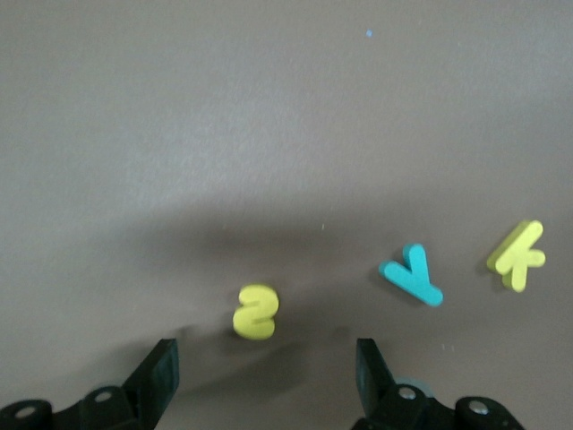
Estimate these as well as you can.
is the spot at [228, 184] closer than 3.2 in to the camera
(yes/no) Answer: No.
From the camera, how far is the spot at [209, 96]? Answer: Roughly 6.2 in.
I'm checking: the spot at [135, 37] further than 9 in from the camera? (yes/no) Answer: No.
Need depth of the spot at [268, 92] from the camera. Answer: I'd say 6.3 in.
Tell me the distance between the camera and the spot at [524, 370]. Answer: That's 7.4 in.
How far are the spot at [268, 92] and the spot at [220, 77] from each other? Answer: About 0.9 in, straight-line.
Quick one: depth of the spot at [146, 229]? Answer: That's 6.2 in.
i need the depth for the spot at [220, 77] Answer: Roughly 6.2 in from the viewpoint.
